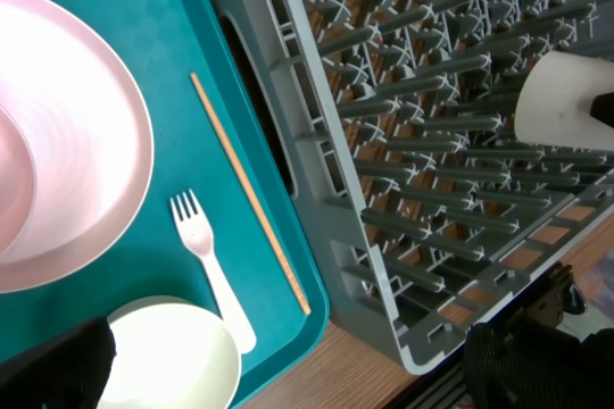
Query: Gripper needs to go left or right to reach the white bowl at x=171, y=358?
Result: For the white bowl at x=171, y=358, it's left.
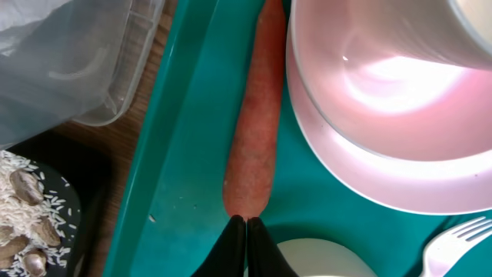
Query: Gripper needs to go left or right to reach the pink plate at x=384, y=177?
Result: For the pink plate at x=384, y=177, it's right.
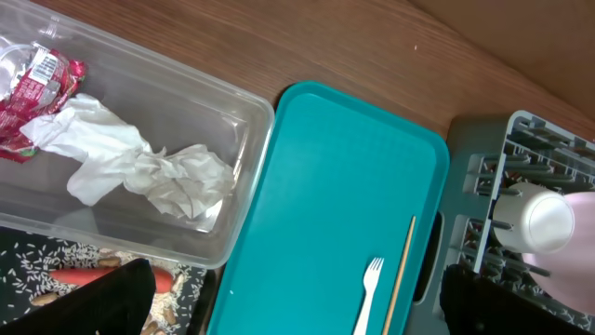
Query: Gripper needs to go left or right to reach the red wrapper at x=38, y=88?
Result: For the red wrapper at x=38, y=88, it's left.
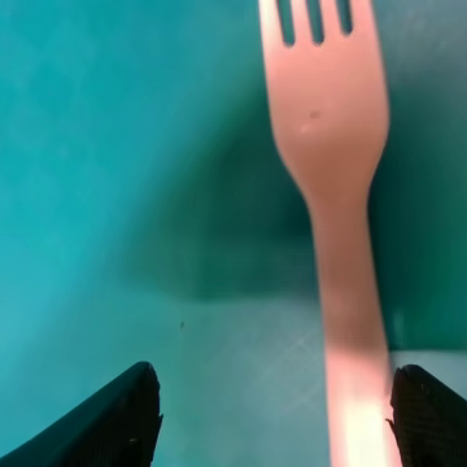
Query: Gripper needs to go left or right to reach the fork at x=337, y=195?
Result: For the fork at x=337, y=195, it's right.
